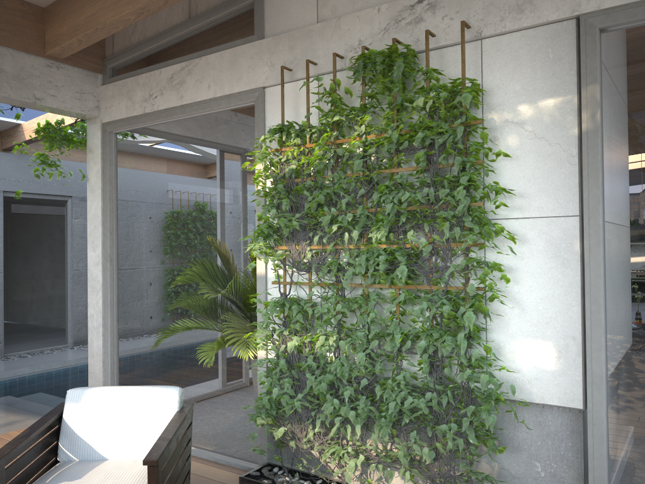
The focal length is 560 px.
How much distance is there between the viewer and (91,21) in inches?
161

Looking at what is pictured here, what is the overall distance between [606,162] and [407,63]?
1.15 m

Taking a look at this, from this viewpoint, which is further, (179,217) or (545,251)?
(179,217)

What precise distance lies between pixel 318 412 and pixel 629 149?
2.22 metres

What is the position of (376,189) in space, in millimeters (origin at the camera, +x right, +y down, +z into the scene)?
(310, -299, 3180)

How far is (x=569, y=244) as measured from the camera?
2743 mm

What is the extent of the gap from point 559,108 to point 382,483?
236cm

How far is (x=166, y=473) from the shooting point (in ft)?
8.85

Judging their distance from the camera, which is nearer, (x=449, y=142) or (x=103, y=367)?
(x=449, y=142)

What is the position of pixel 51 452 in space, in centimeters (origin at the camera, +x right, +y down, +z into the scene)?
(-151, 117, 311)

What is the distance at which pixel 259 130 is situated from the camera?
3.84m

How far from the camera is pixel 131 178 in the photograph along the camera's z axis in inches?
185

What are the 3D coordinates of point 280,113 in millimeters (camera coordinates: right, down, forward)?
(-282, -868, 3766)

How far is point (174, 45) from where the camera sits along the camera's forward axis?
4399mm

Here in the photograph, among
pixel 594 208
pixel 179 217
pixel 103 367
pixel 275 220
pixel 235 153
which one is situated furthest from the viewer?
pixel 103 367

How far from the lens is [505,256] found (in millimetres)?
2917

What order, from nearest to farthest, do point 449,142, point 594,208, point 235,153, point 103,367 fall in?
point 594,208 → point 449,142 → point 235,153 → point 103,367

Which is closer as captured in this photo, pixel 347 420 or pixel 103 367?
pixel 347 420

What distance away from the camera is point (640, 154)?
259cm

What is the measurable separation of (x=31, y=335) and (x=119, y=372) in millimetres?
4829

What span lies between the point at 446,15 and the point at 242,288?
221 cm

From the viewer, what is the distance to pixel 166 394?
125 inches

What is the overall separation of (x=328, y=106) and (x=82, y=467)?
2493 millimetres
